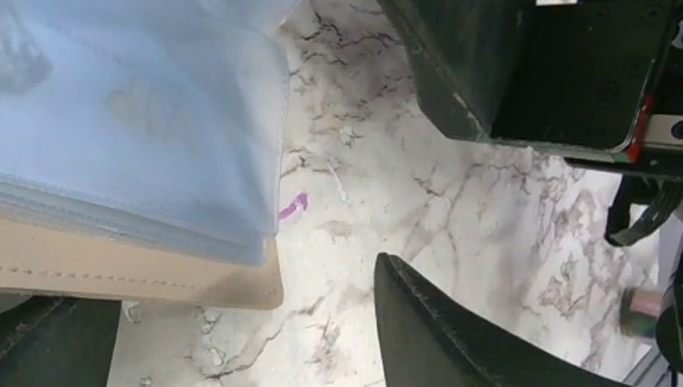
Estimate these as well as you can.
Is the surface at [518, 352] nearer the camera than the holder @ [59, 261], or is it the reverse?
the surface at [518, 352]

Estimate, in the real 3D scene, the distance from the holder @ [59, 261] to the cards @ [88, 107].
3.3 cm

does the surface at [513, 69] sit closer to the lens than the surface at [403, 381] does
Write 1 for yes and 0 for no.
0

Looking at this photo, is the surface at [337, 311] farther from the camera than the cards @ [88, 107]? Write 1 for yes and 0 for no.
1

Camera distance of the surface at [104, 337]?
12.7 cm

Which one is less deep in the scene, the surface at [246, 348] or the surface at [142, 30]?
the surface at [142, 30]

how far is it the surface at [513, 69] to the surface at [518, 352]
13.0 cm

